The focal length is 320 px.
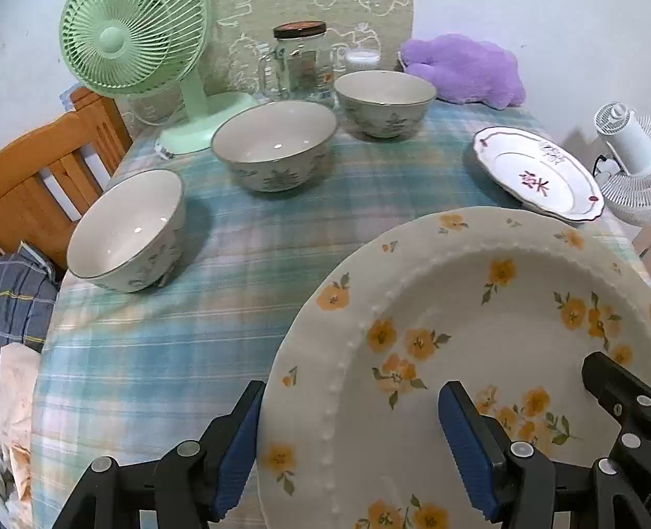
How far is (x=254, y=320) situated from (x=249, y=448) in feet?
0.526

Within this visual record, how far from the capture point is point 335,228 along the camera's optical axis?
0.292m

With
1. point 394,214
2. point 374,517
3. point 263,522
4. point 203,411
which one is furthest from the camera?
point 394,214

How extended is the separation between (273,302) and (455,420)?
18.3cm

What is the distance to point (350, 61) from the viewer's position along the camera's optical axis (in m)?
0.418

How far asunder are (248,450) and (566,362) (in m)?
0.138

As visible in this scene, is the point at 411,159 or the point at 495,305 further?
the point at 411,159

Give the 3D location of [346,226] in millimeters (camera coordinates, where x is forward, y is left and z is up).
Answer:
(292, -19, 35)

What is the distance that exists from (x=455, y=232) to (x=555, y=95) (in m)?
0.688

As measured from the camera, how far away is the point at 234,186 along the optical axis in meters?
0.345

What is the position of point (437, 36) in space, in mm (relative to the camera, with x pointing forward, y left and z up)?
(433, -182, 413)

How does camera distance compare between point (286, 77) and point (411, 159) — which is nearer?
point (411, 159)

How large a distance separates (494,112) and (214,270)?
0.490 m

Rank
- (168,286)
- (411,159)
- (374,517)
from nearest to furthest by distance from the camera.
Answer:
(374,517), (168,286), (411,159)

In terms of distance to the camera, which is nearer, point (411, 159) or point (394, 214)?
point (394, 214)

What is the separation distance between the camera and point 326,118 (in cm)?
30.2

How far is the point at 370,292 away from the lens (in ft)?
0.377

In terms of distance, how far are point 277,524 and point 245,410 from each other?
0.039 meters

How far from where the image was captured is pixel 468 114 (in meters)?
0.430

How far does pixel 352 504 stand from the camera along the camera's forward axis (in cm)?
8.1

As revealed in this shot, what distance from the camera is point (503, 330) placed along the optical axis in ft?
0.403

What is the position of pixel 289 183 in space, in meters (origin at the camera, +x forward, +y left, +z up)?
(0.291, 0.035, 0.076)

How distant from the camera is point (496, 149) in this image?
340 millimetres
